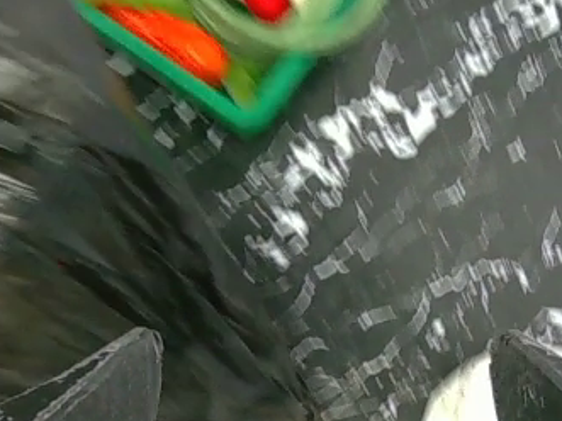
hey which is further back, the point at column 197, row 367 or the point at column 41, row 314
the point at column 197, row 367
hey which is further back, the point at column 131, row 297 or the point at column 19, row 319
the point at column 131, row 297
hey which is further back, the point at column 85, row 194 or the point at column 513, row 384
the point at column 85, row 194
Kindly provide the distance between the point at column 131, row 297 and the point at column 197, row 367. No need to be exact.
10cm
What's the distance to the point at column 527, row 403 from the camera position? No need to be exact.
12cm
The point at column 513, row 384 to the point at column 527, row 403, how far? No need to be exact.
1cm
